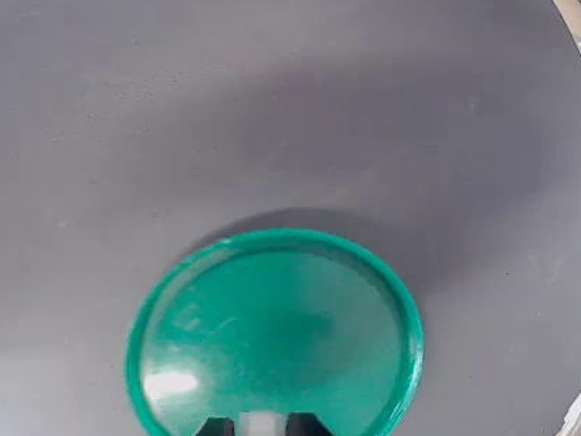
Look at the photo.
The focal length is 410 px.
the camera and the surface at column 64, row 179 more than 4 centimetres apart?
Yes.
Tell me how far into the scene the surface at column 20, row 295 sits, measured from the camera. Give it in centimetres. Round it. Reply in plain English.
The z-distance from the camera to the surface at column 20, row 295 is 10 centimetres.
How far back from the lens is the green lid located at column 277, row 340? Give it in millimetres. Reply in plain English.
The range from the camera to the green lid located at column 277, row 340 is 109 millimetres.
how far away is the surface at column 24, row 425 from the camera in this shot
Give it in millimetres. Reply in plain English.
The camera sees the surface at column 24, row 425 at a depth of 95 millimetres.
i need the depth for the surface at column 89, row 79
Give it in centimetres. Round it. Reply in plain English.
Measured from the camera, the surface at column 89, row 79 is 10 centimetres away.
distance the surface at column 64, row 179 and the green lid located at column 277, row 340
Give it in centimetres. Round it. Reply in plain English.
The Euclidean distance from the surface at column 64, row 179 to the green lid located at column 277, row 340 measures 8 centimetres.
